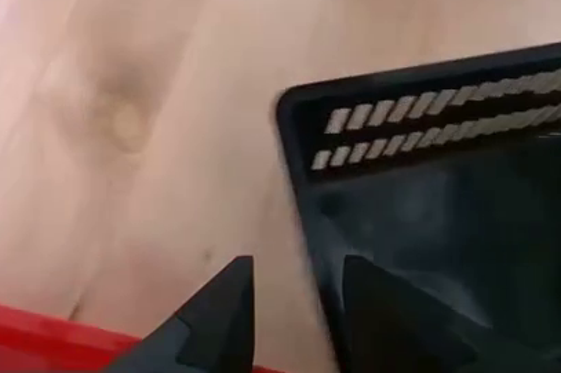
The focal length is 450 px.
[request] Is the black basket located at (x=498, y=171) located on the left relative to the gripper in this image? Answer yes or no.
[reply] No.
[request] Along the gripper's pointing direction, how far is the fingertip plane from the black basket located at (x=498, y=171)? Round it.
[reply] I'd say 3 in.
